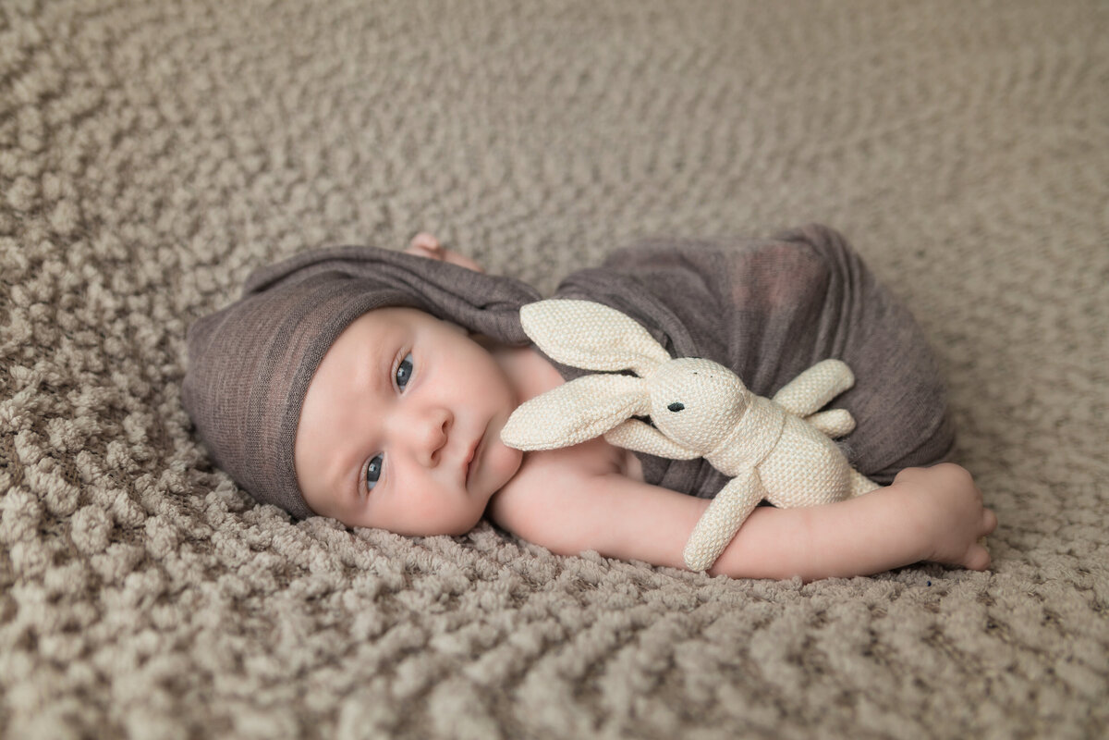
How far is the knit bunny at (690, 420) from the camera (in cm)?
46.2
